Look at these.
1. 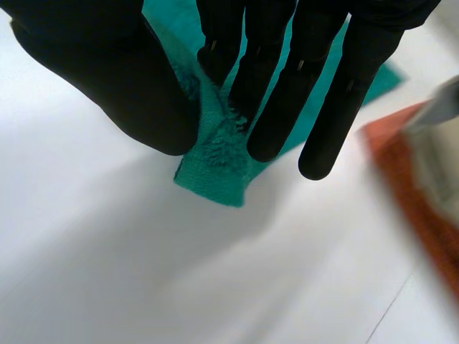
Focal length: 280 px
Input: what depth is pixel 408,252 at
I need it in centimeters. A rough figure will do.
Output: 25 cm
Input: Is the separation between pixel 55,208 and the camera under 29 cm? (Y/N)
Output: Y
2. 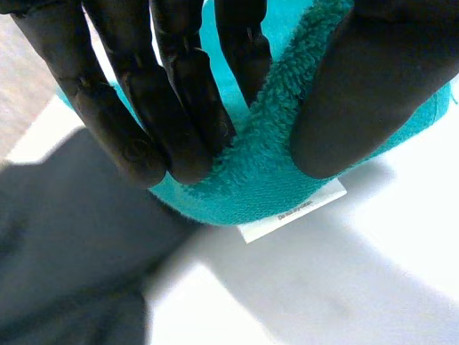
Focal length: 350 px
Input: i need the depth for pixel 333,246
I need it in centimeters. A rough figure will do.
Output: 18 cm
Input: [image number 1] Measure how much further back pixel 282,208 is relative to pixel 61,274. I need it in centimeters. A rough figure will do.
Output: 5 cm
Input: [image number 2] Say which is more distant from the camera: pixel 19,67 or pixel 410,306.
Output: Pixel 19,67
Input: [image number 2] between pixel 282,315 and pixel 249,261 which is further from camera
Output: Pixel 249,261
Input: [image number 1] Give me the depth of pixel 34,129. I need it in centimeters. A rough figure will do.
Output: 18 cm
